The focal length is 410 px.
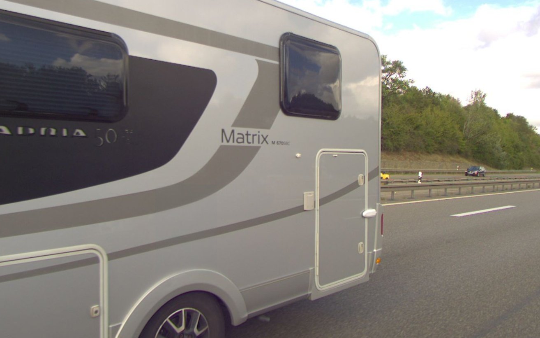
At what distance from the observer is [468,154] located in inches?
3176

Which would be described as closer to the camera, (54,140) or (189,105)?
(54,140)

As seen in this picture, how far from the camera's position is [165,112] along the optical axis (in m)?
2.48

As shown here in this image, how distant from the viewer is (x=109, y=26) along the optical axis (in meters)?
2.14

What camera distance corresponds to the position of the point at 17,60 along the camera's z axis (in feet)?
6.17

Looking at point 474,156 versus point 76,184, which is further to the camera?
point 474,156

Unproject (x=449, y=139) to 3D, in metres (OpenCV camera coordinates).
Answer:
(30.06, -4.80, 72.09)

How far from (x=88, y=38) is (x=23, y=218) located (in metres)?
0.94

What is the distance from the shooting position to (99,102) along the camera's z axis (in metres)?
2.04

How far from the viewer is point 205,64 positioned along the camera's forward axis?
266 centimetres

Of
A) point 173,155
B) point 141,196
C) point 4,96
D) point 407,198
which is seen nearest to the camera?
point 4,96

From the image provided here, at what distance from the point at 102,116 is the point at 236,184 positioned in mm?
1063

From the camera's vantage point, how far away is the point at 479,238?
8.92 m

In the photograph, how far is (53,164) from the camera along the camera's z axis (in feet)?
6.37

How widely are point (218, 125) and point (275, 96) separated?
2.03ft

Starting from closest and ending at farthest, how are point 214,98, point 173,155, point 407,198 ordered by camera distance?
point 173,155
point 214,98
point 407,198

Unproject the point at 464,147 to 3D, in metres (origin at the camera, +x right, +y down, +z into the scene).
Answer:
(34.84, -3.79, 77.46)

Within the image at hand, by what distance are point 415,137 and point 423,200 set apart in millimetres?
47994

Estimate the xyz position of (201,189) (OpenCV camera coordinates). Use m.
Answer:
(-0.45, 0.13, 2.64)

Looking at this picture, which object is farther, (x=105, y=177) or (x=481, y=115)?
(x=481, y=115)

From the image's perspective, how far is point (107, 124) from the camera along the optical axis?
7.17 feet

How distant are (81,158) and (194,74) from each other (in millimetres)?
956

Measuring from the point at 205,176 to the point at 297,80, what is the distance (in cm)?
113
